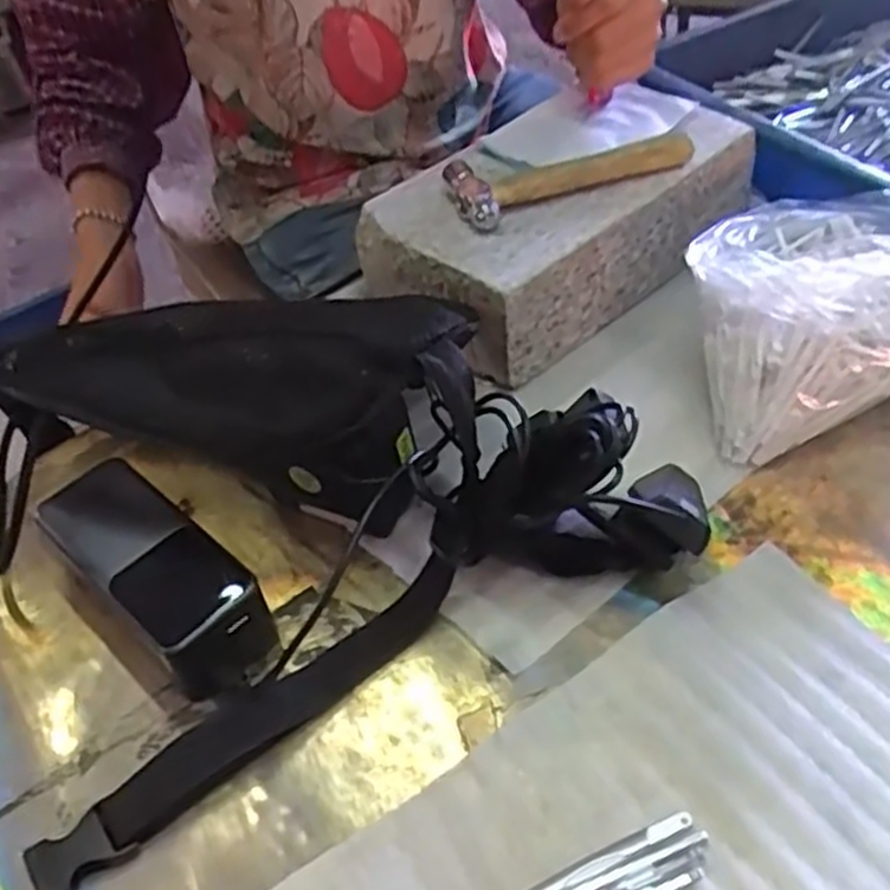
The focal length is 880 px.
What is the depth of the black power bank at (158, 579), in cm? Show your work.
Endpoints: (73, 480), (249, 673)
True size ≈ 13.0 cm
Apparent size = √((249 - 73)² + (673 - 480)²) = 261 px
Depth = focal length · true size / apparent size = 880 · 13.0 / 261 = 43.8 cm
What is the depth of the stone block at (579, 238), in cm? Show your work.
Endpoints: (372, 294), (697, 106)
True size ≈ 25.3 cm
Apparent size = √((697 - 372)² + (294 - 106)²) = 375 px
Depth = focal length · true size / apparent size = 880 · 25.3 / 375 = 59.4 cm
